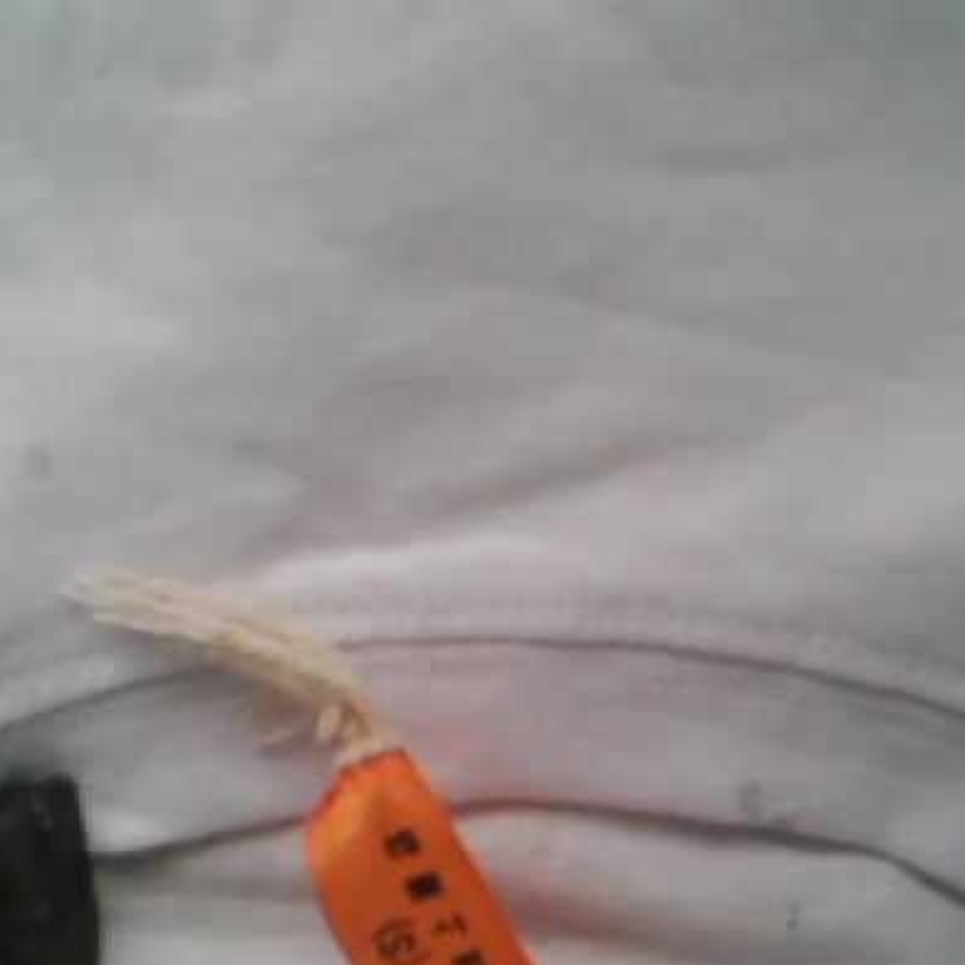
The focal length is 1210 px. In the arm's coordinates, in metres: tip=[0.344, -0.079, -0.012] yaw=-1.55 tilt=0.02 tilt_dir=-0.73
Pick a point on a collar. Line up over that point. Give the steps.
Collar: pixel (750, 718)
Going straight down, the gripper lands at: (561, 843)
Offset right in the image ≈ 0.018 m
Offset up in the image ≈ 0.014 m
Image right, in the arm's axes = (cos(yaw), sin(yaw)) = (cos(-1.55), sin(-1.55)) = (0.021, -1.000)
Image up, in the arm's axes = (-sin(yaw), cos(yaw)) = (1.000, 0.021)
Move = offset right · image right + offset up · image up = 0.018 · (0.021, -1.000) + 0.014 · (1.000, 0.021) = (0.014, -0.018) m
Goal = tip + move = (0.344, -0.079) + (0.014, -0.018) = (0.358, -0.097) m
Length of the move = √(0.014² + (-0.018)²) = 0.023 m
Lined up before moving (within 0.02 m)? 0.023 ≥ 0.02, so no
